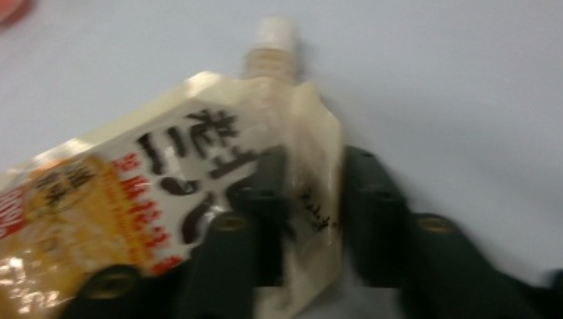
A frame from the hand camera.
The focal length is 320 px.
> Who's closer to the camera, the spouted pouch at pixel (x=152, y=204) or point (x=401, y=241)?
Point (x=401, y=241).
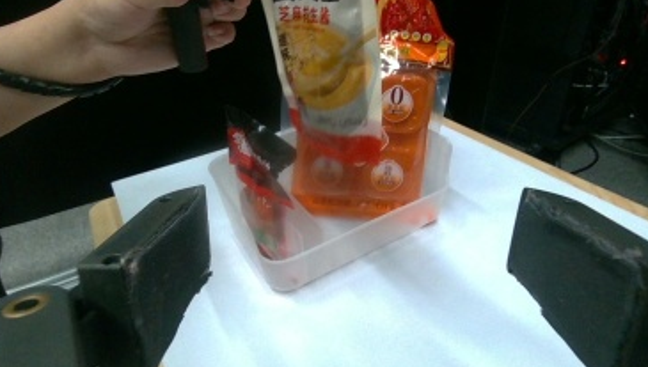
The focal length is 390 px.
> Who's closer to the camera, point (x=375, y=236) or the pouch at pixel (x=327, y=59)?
The pouch at pixel (x=327, y=59).
